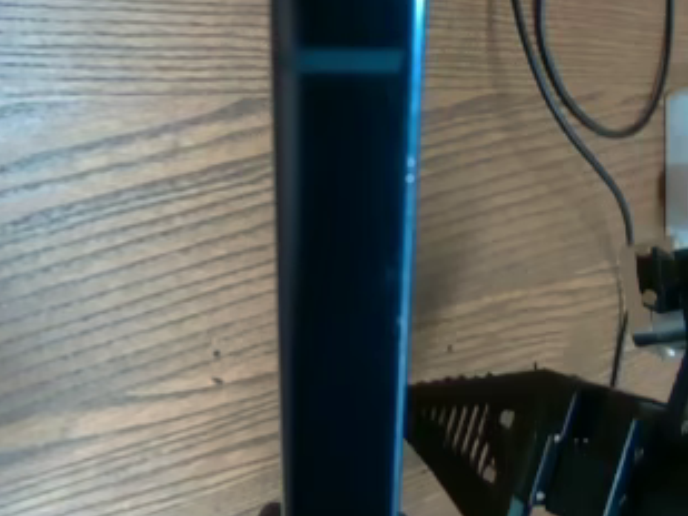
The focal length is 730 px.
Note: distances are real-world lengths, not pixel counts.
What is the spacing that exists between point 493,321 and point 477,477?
0.189 meters

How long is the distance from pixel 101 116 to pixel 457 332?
23.3 centimetres

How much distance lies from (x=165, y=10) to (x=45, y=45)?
0.172 ft

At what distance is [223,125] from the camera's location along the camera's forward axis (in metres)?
0.323

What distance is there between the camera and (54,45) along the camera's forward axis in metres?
0.277

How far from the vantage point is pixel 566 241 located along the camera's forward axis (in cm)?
48.2

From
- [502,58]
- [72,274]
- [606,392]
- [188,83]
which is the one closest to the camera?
[606,392]

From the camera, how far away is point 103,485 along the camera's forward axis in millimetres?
300

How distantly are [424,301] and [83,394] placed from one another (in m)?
0.191

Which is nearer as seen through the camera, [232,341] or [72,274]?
[72,274]

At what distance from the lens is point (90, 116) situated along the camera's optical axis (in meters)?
0.287

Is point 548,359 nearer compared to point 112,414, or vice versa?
point 112,414

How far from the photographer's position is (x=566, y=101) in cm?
46.8

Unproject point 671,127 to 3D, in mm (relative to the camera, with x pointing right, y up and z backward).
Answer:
(244, 97, -540)

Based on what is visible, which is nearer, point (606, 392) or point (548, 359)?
point (606, 392)

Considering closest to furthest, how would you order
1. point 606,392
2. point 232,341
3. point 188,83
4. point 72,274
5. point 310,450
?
point 310,450 < point 606,392 < point 72,274 < point 188,83 < point 232,341

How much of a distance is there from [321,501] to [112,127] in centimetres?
26.0

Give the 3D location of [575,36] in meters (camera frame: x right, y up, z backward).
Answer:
(0.149, 0.142, -0.469)

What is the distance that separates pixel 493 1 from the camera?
420 millimetres

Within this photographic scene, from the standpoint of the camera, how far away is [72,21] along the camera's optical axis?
0.921 ft

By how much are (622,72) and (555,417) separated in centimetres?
34.0

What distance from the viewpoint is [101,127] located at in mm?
290

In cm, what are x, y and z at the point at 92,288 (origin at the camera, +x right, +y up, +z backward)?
(-10.1, -1.2, -29.2)
